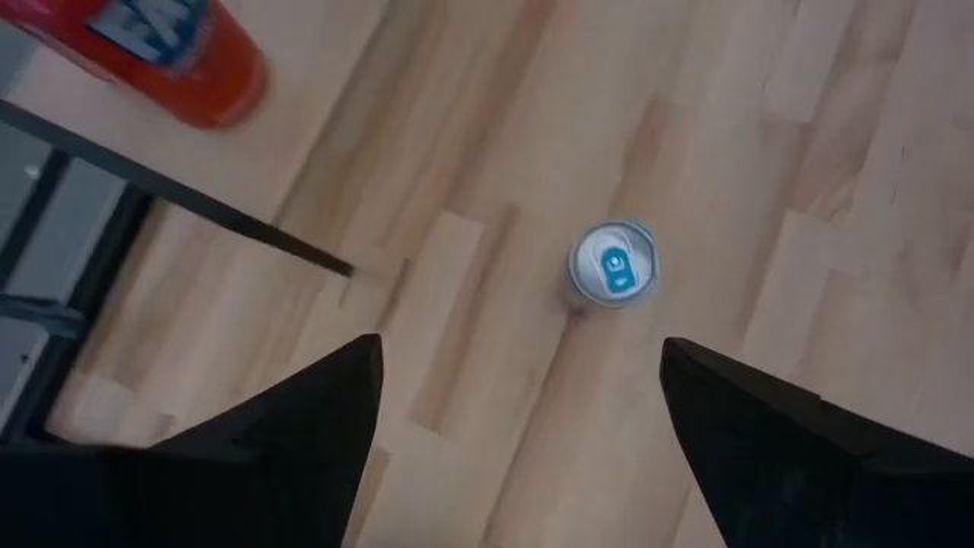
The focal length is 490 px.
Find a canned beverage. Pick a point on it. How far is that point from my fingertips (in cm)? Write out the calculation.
Where the fingertips would meet: pixel (536, 365), depth ~ 11.0 cm
Canned beverage: pixel (614, 259), depth ~ 27.8 cm
Ahead = object depth - fingertip depth = 27.8 - 11.0 = 16.8 cm
Right of the fingertips ~ 6.0 cm
Down from the fingertips ~ -3.0 cm
Straight-line distance = sqrt(ahead**2 + right**2 + down**2) = sqrt(16.8**2 + 6.0**2 + (-3.0)**2) = 18.1 cm
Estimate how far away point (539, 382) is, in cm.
40.2
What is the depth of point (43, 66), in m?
0.302
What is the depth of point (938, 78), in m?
0.416
